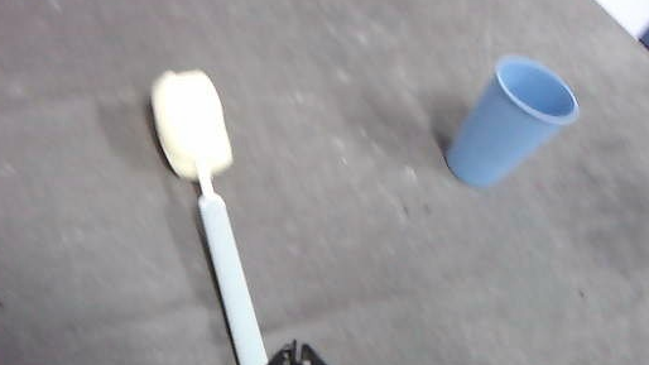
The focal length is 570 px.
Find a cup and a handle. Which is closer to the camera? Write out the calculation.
Cup: at (543, 105), depth ~ 53.2 cm
Handle: at (238, 303), depth ~ 39.7 cm
Comparison: 39.7 < 53.2
Answer: handle
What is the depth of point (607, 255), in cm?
59.0
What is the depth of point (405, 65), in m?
0.676
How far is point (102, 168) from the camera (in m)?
0.444
